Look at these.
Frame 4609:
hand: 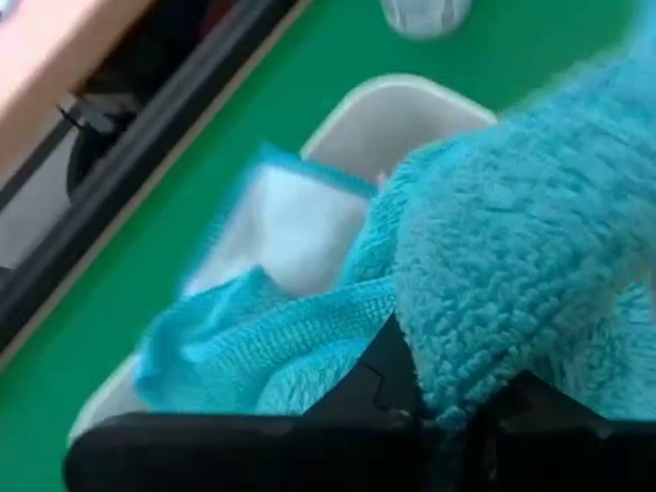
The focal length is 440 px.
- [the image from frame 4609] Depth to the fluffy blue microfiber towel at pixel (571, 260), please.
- Around 2.4 inches.
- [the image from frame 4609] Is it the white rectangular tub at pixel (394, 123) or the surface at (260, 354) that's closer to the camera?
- The surface at (260, 354), it seems.
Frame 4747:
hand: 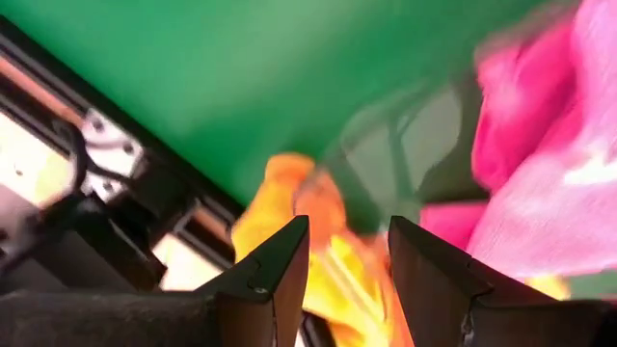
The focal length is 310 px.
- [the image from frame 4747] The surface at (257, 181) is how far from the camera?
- Close to 11.1 inches.
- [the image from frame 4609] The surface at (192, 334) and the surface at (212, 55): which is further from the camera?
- Looks like the surface at (212, 55).
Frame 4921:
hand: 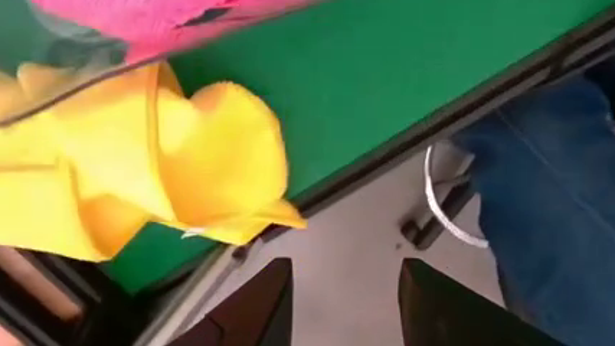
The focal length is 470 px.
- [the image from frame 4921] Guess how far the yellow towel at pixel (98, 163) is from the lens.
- It's roughly 8.6 inches from the lens.
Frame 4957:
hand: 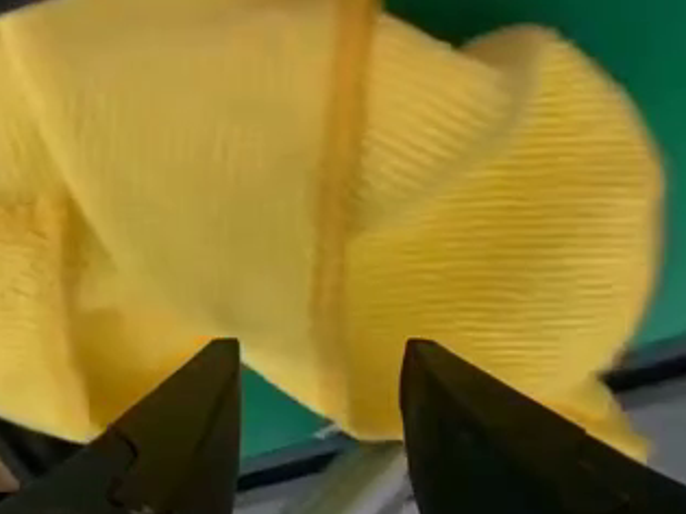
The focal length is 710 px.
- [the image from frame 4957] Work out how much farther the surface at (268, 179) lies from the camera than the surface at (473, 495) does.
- Roughly 1.2 inches farther from the camera.
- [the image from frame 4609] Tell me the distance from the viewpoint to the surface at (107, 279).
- The surface at (107, 279) sits about 11.5 inches away.
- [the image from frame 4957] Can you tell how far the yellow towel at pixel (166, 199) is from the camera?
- Maybe 4.3 inches.
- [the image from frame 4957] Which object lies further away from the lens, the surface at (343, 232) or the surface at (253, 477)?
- The farther one is the surface at (253, 477).
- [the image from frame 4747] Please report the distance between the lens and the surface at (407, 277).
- That's 3.4 inches.
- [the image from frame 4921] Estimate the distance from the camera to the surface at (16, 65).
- The camera is 9.3 inches from the surface at (16, 65).
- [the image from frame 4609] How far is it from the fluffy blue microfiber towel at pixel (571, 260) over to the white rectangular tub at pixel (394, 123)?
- My estimate is 5.0 inches.
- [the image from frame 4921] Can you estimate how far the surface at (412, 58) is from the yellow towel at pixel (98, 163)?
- About 7.3 inches.
